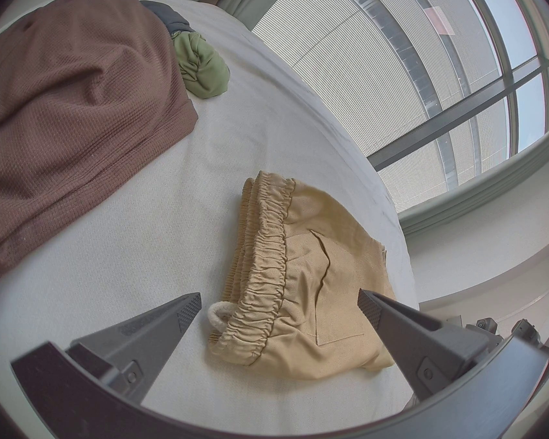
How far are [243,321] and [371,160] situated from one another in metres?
1.544

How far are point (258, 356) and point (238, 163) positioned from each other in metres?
0.184

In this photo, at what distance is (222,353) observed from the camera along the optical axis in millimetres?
90

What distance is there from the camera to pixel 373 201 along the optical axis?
61.6 centimetres

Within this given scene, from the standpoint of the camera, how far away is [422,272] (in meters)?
1.420

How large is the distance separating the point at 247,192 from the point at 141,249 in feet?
0.318

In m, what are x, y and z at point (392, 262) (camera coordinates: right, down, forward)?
(0.403, 0.152, 0.496)

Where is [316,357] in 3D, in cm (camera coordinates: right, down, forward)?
(3.3, 10.9, 10.8)

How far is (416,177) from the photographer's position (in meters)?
1.206

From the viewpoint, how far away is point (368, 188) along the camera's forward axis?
0.649 meters

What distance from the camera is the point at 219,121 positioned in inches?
7.49

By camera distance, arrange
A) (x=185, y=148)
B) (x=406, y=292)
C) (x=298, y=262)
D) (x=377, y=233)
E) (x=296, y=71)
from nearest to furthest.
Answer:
(x=298, y=262) → (x=185, y=148) → (x=377, y=233) → (x=406, y=292) → (x=296, y=71)

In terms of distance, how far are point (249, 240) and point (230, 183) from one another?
7.8cm

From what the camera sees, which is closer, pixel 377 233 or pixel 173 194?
pixel 173 194

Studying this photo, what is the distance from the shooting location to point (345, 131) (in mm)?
934

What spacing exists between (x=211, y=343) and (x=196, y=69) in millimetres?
296

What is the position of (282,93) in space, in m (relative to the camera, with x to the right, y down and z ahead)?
(0.022, -0.341, 0.382)

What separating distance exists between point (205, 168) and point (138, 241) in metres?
0.092

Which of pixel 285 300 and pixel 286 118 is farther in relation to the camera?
pixel 286 118

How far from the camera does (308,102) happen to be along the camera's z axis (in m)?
0.529

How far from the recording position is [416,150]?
1032mm

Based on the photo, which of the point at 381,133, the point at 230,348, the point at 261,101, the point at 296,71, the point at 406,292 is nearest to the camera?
the point at 230,348

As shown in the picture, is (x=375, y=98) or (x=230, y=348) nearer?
(x=230, y=348)
